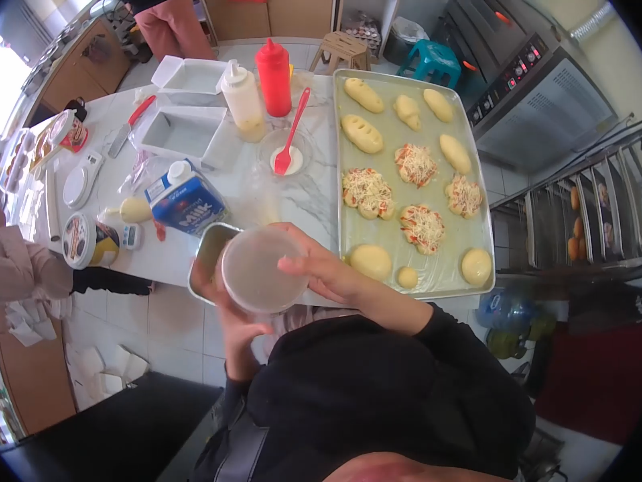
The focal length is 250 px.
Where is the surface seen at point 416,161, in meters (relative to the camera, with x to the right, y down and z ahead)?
(0.220, -0.179, 0.515)

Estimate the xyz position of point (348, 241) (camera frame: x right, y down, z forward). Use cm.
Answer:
(5.8, 0.2, 52.7)

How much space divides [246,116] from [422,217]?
16.49 inches

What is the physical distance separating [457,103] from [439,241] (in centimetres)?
44.6

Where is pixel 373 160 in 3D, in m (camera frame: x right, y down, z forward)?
(0.125, -0.189, 0.555)

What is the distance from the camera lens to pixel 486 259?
1.644 feet

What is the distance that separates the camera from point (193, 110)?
46.1cm

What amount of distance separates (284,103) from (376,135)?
9.03 inches

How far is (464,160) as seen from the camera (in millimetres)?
539

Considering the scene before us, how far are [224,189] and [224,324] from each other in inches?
13.27

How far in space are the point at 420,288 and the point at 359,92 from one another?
1.610 feet

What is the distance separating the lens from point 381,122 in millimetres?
567

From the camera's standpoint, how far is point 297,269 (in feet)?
0.767

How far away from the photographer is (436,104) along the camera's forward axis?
559 millimetres

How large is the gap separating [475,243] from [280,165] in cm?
50.6

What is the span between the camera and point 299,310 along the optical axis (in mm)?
543

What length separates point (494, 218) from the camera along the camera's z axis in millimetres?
1328

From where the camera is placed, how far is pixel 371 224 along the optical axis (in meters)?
0.529
